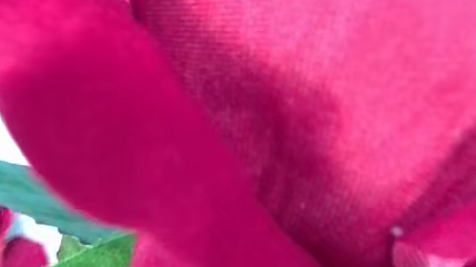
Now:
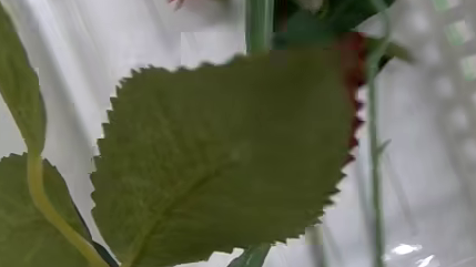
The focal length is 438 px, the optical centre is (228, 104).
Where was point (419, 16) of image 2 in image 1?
out of view
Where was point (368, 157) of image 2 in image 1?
out of view
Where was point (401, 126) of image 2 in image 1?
out of view
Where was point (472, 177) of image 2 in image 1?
out of view
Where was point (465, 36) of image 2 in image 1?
out of view
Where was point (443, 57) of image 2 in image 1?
out of view
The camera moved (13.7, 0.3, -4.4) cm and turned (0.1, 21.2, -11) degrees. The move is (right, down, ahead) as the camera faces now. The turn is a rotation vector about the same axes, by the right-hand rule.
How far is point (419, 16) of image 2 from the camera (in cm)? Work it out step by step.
Match in image 1: out of view, so can't triangulate
Estimated depth ~ 31.0 cm
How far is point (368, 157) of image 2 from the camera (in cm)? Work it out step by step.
Match in image 1: out of view, so can't triangulate
Estimated depth ~ 30.7 cm
